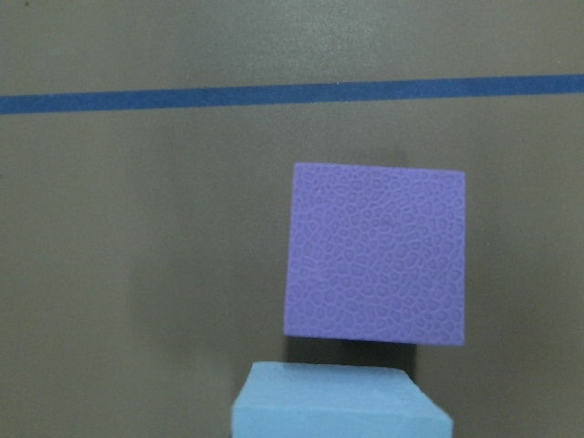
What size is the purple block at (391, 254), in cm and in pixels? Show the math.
Actual size ≈ 6.0 cm
Opposite edges: (290, 249), (464, 258)
Size in pixels = sqrt((464 - 290)^2 + (258 - 249)^2) = 174 px
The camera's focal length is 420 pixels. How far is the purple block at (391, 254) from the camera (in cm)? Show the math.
Depth = focal length * actual size / size in pixels = 420 * 6.0 / 174 = 14.5 cm
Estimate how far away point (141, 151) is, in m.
0.215
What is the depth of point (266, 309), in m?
0.203
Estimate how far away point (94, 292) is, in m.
0.206
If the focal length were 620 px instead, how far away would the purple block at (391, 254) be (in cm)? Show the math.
Depth = focal length * actual size / size in pixels = 620 * 6.0 / 174 = 21.4 cm
